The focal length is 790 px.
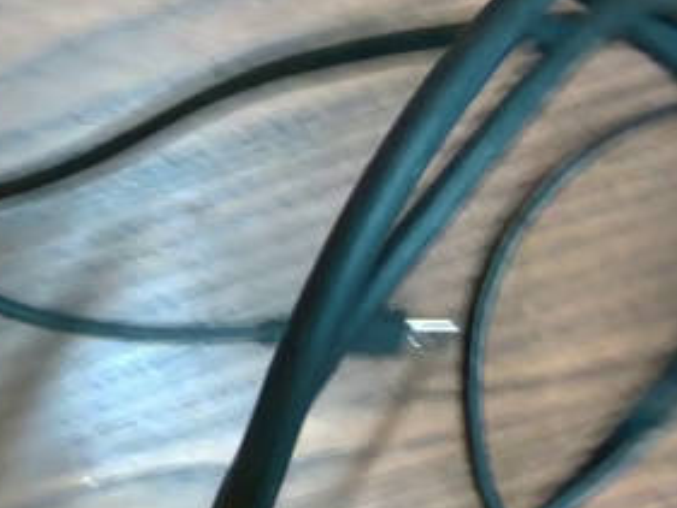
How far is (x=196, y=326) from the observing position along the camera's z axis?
0.654ft

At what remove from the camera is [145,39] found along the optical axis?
0.205 meters

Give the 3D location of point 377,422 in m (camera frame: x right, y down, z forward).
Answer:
(0.010, 0.046, 0.216)

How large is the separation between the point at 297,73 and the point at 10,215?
87 millimetres

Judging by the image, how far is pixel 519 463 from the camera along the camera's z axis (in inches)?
9.17

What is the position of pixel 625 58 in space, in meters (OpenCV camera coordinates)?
(0.089, -0.061, 0.270)

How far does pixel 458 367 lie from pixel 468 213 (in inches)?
1.77

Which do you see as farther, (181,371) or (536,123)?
(536,123)

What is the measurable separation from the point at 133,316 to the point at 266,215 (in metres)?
0.045

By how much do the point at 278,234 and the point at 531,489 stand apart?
10.5 centimetres

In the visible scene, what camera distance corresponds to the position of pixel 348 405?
214mm

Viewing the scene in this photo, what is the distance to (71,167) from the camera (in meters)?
0.192

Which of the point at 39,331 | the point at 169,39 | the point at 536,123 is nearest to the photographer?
the point at 39,331

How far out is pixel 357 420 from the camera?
0.214m

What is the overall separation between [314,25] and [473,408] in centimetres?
11.7

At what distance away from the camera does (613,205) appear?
25.9 cm

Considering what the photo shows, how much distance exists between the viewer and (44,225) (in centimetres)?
18.7

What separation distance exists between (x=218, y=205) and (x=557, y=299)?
10.8cm

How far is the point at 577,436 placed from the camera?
0.242 metres

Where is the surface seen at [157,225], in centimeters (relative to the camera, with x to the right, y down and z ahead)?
(-4.7, -0.7, 19.9)

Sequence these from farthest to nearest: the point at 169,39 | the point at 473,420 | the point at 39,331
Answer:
the point at 473,420, the point at 169,39, the point at 39,331

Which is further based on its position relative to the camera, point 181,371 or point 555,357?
point 555,357
